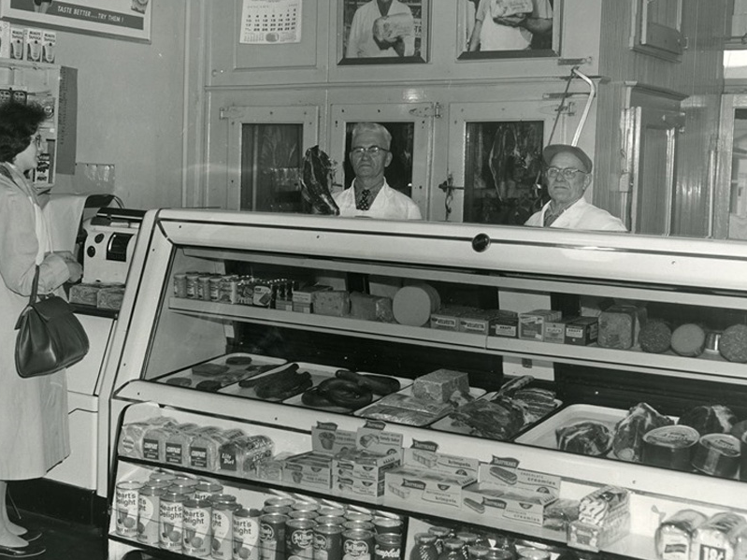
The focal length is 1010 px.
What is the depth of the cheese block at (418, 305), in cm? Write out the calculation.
Edge pixels: (391, 305), (440, 305)
Actual size ≈ 16.9 cm
Size in the image = 440 - 391 = 49 px
Distance = focal length * actual size / size in the image = 1010 * 16.9 / 49 = 348.3 cm
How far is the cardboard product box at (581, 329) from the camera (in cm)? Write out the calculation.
Edge pixels: (564, 330), (598, 330)
Actual size ≈ 11.0 cm
Size in the image = 598 - 564 = 34 px
Distance = focal length * actual size / size in the image = 1010 * 11.0 / 34 = 326.8 cm
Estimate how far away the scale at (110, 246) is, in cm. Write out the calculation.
Edge pixels: (112, 207), (112, 285)
Actual size ≈ 36.2 cm
Size in the image = 285 - 207 = 78 px
Distance = focal length * actual size / size in the image = 1010 * 36.2 / 78 = 468.7 cm
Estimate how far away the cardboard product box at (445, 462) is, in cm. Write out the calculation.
Edge pixels: (403, 453), (479, 463)
Actual size ≈ 24.5 cm
Size in the image = sqrt((479 - 403)^2 + (463 - 453)^2) = 77 px
Distance = focal length * actual size / size in the image = 1010 * 24.5 / 77 = 321.4 cm
